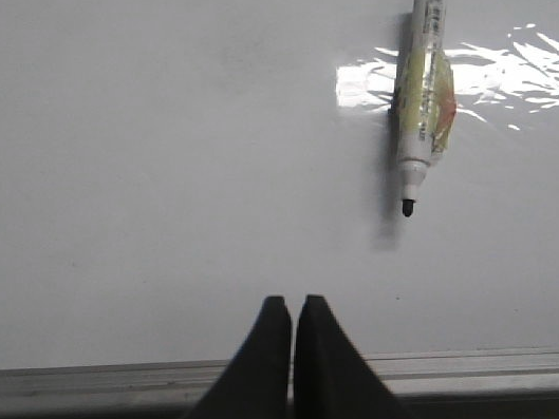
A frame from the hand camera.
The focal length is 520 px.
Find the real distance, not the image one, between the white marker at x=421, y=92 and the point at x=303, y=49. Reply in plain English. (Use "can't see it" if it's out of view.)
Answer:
7.3 cm or so.
